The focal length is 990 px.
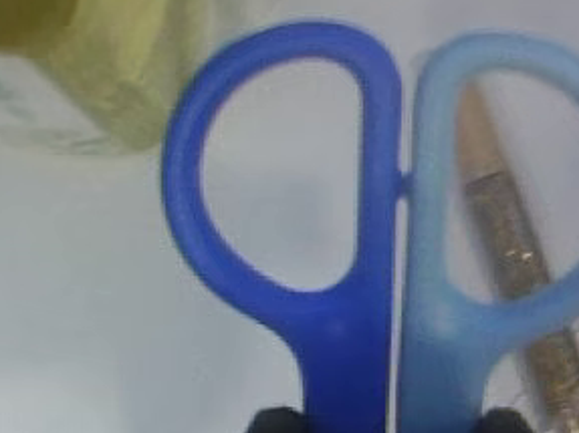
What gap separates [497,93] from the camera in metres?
0.258

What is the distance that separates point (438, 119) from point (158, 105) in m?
0.123

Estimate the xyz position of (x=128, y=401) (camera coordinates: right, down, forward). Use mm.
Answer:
(-41, 47, 256)

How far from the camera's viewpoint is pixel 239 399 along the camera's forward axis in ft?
0.839

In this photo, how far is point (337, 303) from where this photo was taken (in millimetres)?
109

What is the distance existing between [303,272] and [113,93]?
8.8 centimetres

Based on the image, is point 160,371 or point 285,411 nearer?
point 285,411

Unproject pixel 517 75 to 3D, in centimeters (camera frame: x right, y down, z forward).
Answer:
(6.0, -3.7, 25.7)

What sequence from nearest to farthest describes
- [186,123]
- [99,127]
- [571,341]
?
[186,123], [99,127], [571,341]

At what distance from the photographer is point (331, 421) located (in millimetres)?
111

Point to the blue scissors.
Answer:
[400,254]

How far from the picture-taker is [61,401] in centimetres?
25.7

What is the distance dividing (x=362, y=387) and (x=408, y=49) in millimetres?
163

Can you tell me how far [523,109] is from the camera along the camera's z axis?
0.845 ft

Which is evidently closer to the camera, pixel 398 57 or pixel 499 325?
pixel 499 325

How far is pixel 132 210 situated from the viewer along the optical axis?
0.850 ft

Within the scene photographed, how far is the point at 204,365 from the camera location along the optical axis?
0.841ft

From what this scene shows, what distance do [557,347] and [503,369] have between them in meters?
0.018
